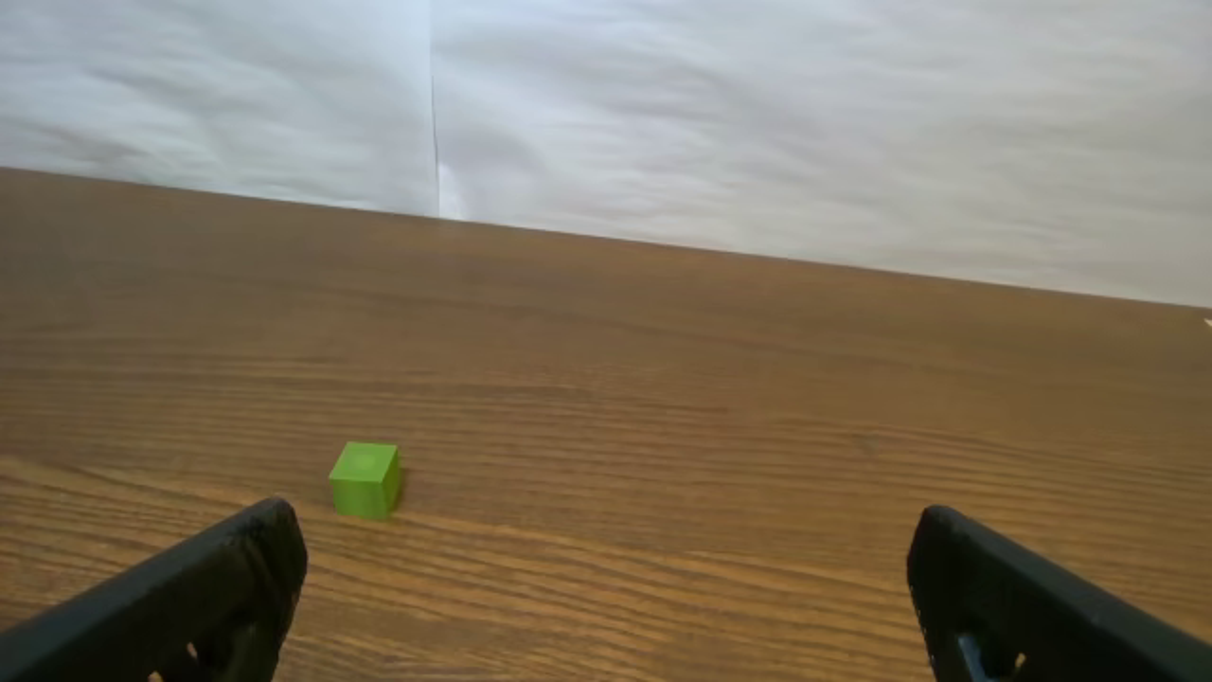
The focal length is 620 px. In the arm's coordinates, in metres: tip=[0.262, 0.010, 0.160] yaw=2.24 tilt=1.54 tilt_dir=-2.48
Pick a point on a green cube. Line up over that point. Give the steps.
Green cube: pixel (364, 476)
Spot straight below the gripper: below the picture
Gap right in the picture ~ -0.111 m
Gap up in the picture ~ 0.159 m
Picture right, in the arm's axes = (cos(yaw), sin(yaw)) = (cos(2.24), sin(2.24)) = (-0.620, 0.784)
Picture up, in the arm's axes = (-sin(yaw), cos(yaw)) = (-0.784, -0.620)
Move = gap right * picture right + gap up * picture up = -0.111 * (-0.620, 0.784) + 0.159 * (-0.784, -0.620) = (-0.056, -0.186) m
Target = tip + move = (0.262, 0.010) + (-0.056, -0.186) = (0.206, -0.176) m
Distance to move = sqrt((-0.056)**2 + (-0.186)**2) = 0.194 m
Lined up before moving (within 0.02 m)? 0.194 >= 0.02, so no
